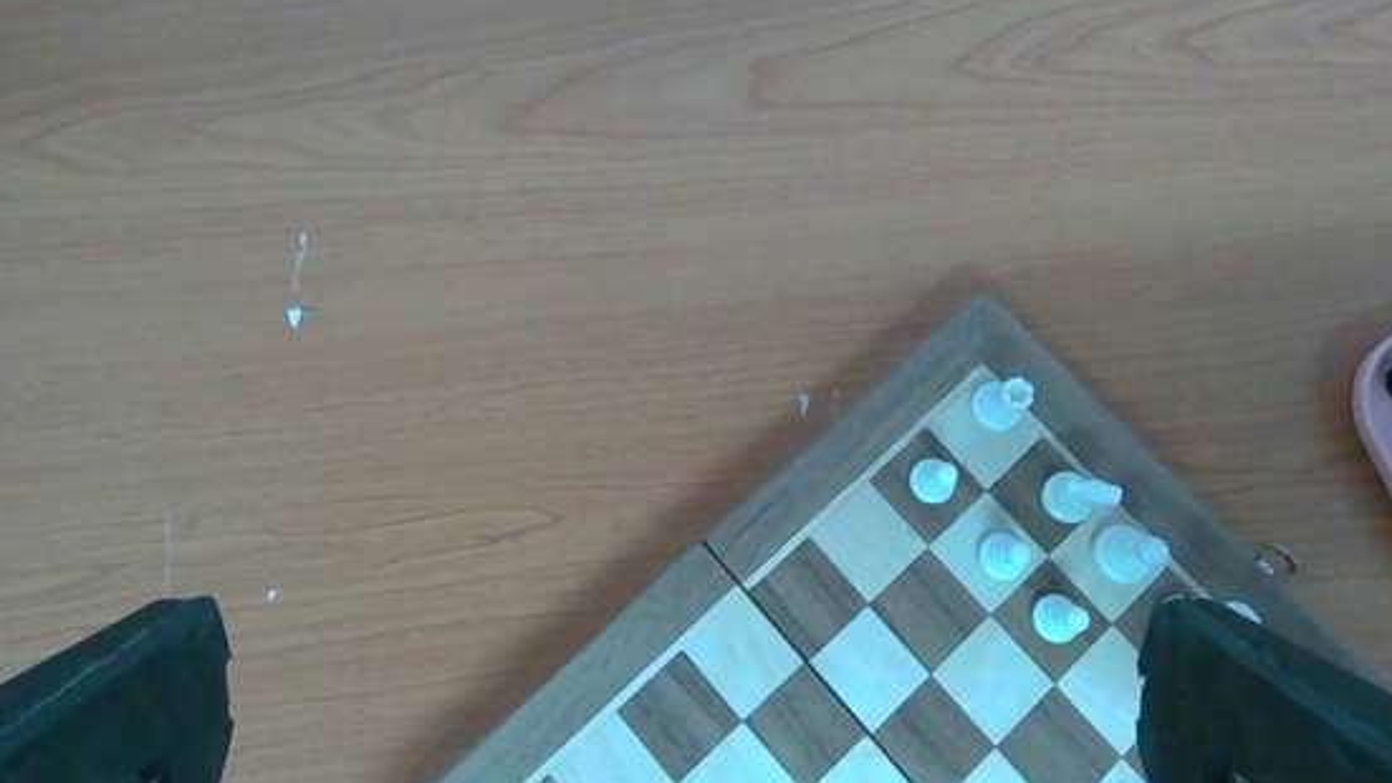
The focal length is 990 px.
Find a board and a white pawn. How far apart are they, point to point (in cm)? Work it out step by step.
Board: pixel (829, 716), depth ~ 33.0 cm
White pawn: pixel (1004, 400), depth ~ 36.1 cm
Difference across the image ~ 12.4 cm
Depth difference = 36.1 - 33.0 = 3.1 cm
Total distance = sqrt(difference across the image**2 + depth difference**2) = sqrt(12.4**2 + 3.1**2) = 12.8 cm
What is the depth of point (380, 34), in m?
0.43
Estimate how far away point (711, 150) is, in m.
0.42
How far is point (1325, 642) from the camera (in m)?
0.34
